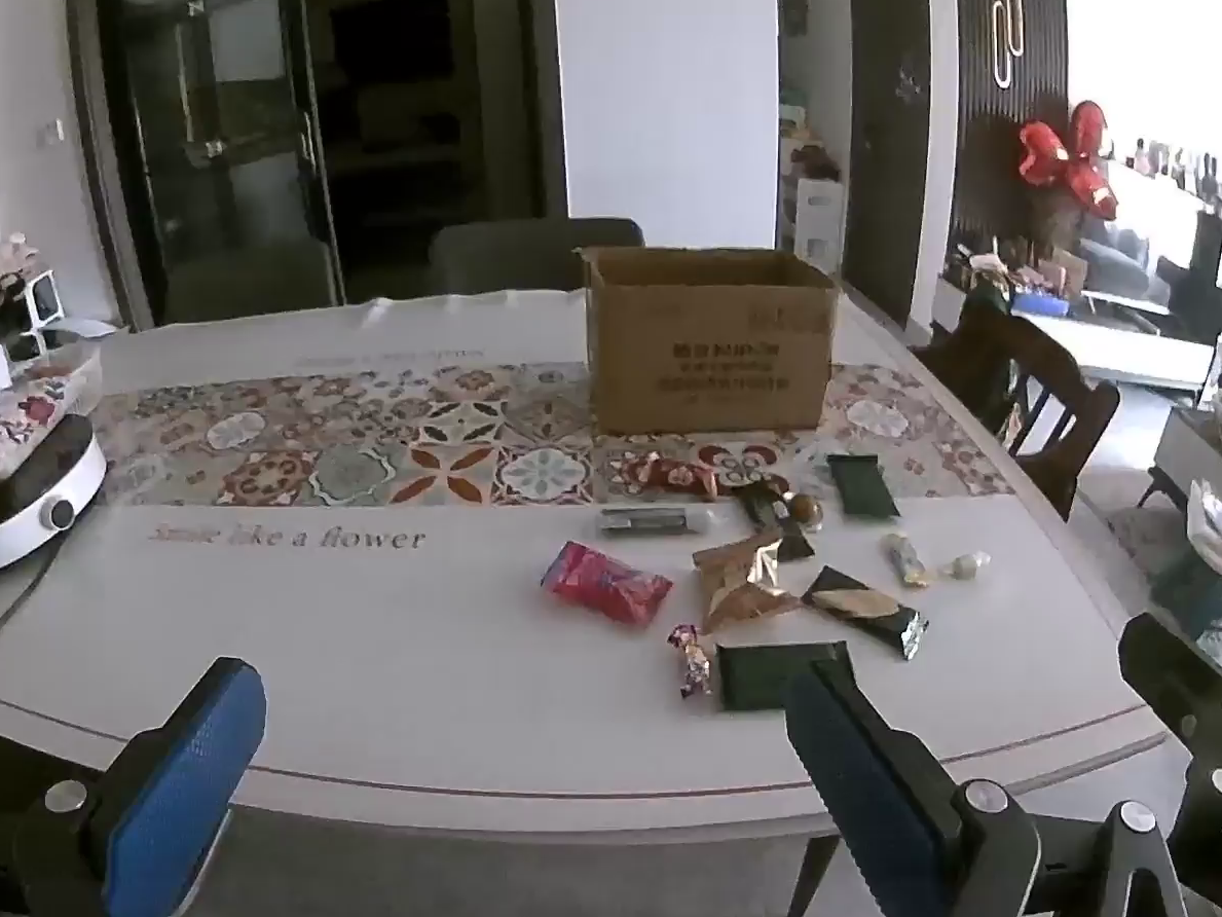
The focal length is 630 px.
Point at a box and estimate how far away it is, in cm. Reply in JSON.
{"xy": [700, 339], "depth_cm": 54.2}
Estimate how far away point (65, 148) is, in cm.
148.4
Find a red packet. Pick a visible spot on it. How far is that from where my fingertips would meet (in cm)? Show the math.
Where the fingertips would meet: pixel (523, 649), depth ≈ 13.1 cm
Red packet: pixel (626, 594), depth ≈ 40.9 cm
Ahead = object depth - fingertip depth = 40.9 - 13.1 = 27.8 cm
Right of the fingertips ≈ 6.7 cm
Down from the fingertips ≈ 3.8 cm
Total distance = sqrt(ahead^2 + right^2 + down^2) = sqrt(27.8^2 + 6.7^2 + 3.8^2) = 28.8 cm
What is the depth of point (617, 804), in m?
0.302
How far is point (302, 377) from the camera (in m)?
0.789
